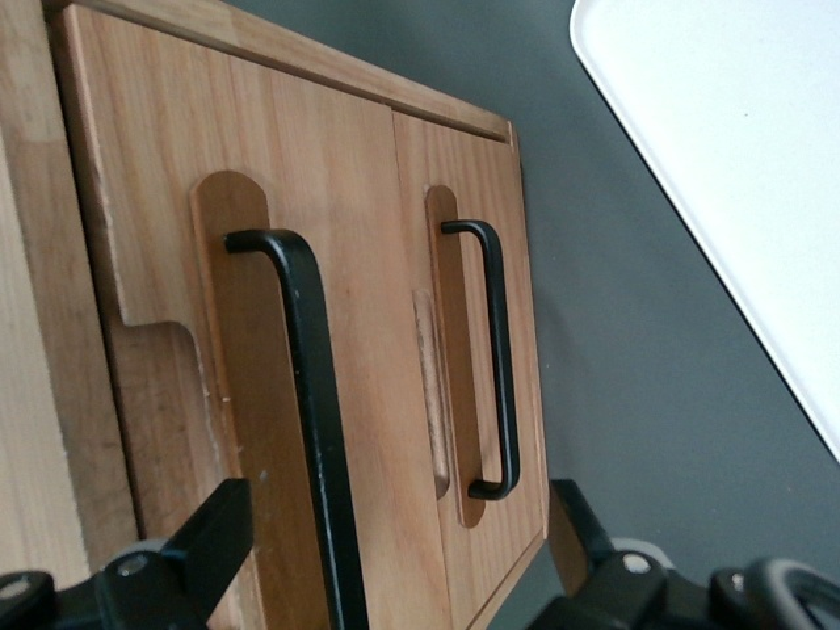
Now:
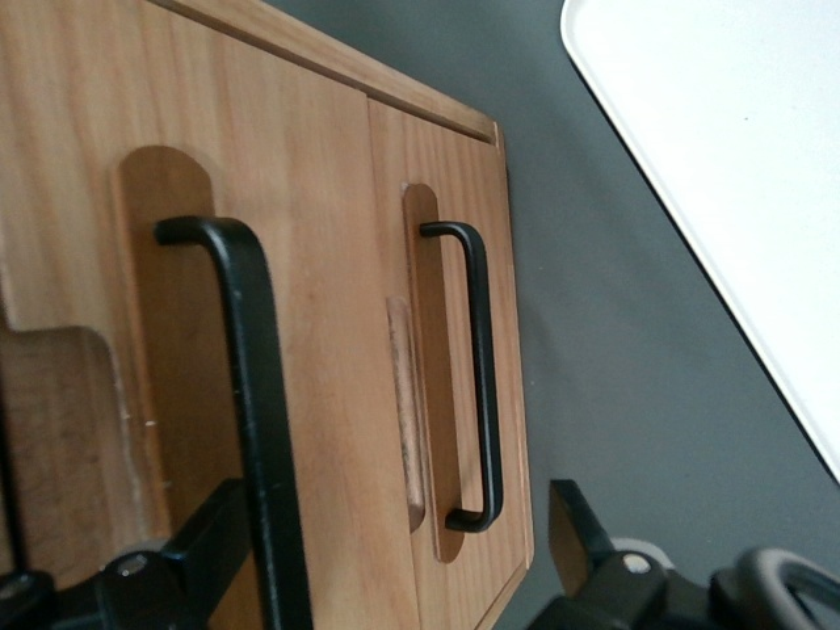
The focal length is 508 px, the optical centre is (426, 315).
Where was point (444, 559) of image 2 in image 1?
[467, 525]
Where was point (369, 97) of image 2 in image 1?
[393, 110]
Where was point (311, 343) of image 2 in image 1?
[349, 332]
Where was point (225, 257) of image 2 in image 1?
[285, 263]
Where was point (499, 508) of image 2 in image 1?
[516, 480]
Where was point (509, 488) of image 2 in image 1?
[526, 463]
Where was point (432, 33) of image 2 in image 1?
[448, 37]
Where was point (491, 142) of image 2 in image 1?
[505, 141]
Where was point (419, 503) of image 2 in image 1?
[444, 474]
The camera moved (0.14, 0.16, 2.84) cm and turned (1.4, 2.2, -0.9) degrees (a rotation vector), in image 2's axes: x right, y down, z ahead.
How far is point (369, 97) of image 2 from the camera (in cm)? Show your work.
Match in image 1: (393, 110)
Lens distortion: small
With the camera's turn undone = (393, 110) rotated by (-1.4, -2.2, 0.9) degrees = (377, 123)
Parallax in y = 123 - 97 = 26 px
Pixels from centre = 123 - 315 = -192 px
Depth = (focal length × move down - pixels from centre × move ahead) / parallax = (508 × 0.16 - (-192) × 2.84) / 26 = (81.28 - (-545.28)) / 26 = 626.56 / 26 = 24.1 cm
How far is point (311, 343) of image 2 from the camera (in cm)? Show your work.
Match in image 1: (349, 332)
Lens distortion: small
With the camera's turn undone = (349, 332) rotated by (-1.4, -2.2, 0.9) degrees = (328, 343)
Parallax in x = 328 - 311 = 17 px
Pixels from centre = 328 - 426 = -98 px
Depth = (focal length × move right - pixels from centre × move ahead) / parallax = (508 × 0.14 - (-98) × 2.84) / 17 = (71.12 - (-278.32)) / 17 = 349.44 / 17 = 20.6 cm
